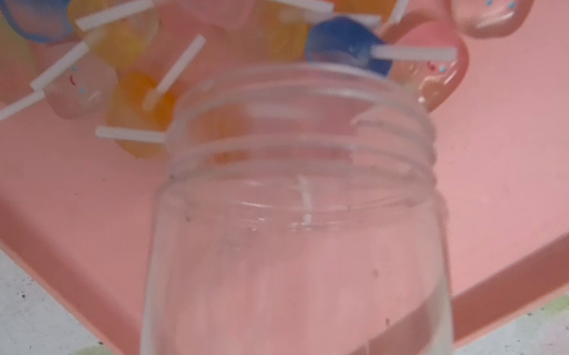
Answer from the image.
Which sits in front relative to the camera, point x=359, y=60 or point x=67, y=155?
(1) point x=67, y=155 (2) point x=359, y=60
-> (2) point x=359, y=60
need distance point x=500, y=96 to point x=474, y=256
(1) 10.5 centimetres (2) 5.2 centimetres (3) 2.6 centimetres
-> (2) 5.2 centimetres
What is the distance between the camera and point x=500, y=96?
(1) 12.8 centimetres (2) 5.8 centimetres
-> (1) 12.8 centimetres
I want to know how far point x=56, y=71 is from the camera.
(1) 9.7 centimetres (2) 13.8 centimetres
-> (2) 13.8 centimetres
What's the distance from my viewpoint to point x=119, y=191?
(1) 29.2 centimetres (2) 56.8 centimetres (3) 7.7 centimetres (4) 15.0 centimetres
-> (4) 15.0 centimetres
